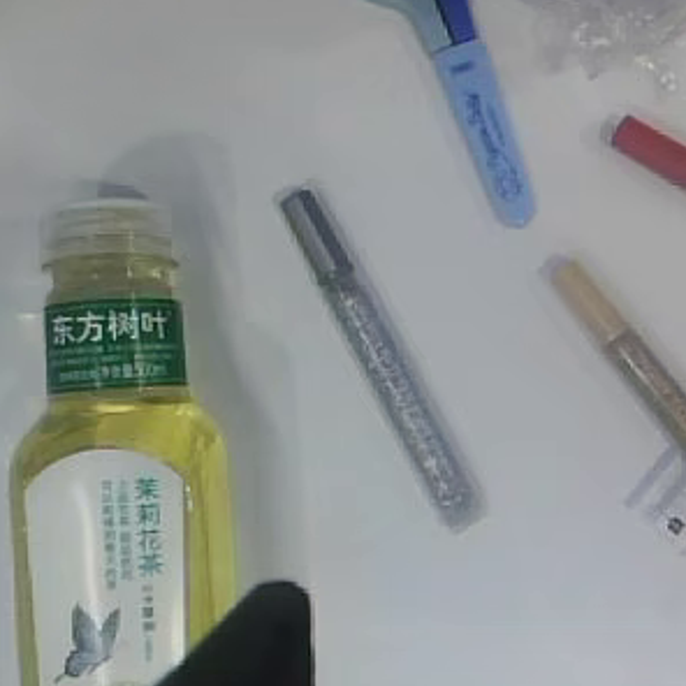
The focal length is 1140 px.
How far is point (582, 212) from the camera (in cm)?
41.8
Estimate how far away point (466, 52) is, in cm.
40.7
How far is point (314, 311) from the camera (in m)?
0.401
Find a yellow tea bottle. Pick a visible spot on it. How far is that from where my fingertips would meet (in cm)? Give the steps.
Where the fingertips would meet: at (529, 657), depth: about 12.0 cm
Yellow tea bottle: at (114, 513), depth: about 33.0 cm
Forward = object depth - fingertip depth = 33.0 - 12.0 = 21.0 cm
Right of the fingertips: about -11.5 cm
Down from the fingertips: about 1.3 cm
Total distance = sqrt(forward^2 + right^2 + down^2) = sqrt(21.0^2 + (-11.5)^2 + 1.3^2) = 24.0 cm
